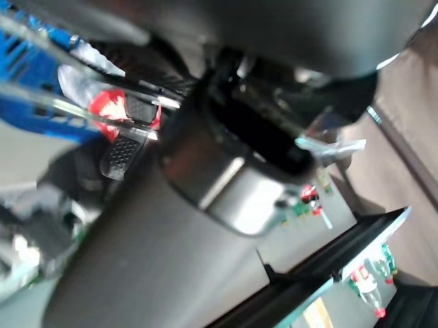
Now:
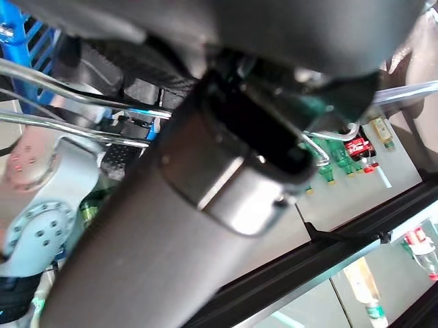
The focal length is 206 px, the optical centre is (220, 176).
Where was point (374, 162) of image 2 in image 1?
[318, 205]
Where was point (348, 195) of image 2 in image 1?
[300, 235]
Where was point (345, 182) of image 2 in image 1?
[296, 224]
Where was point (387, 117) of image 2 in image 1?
[325, 167]
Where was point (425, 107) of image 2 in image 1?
[352, 160]
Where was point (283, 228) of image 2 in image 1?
[243, 271]
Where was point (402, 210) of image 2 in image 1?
[346, 249]
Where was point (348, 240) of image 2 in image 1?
[305, 281]
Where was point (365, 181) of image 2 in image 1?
[311, 223]
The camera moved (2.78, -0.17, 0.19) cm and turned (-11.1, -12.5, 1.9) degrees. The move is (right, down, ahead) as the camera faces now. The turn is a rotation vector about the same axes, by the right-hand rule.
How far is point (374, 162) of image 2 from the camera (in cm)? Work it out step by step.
Match in image 1: (318, 205)
Lens distortion: small
Without the rotation = (318, 205) rotated by (11.1, 12.5, -1.9) degrees = (380, 161)
Parallax in x = 380 - 374 = 6 px, too small to triangulate
Depth by eye: about 70.9 cm
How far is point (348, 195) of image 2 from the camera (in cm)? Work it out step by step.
Match in image 1: (300, 235)
Lens distortion: small
Without the rotation = (300, 235) rotated by (11.1, 12.5, -1.9) degrees = (355, 194)
Parallax in x = 355 - 348 = 7 px, too small to triangulate
Depth by eye: about 91.9 cm
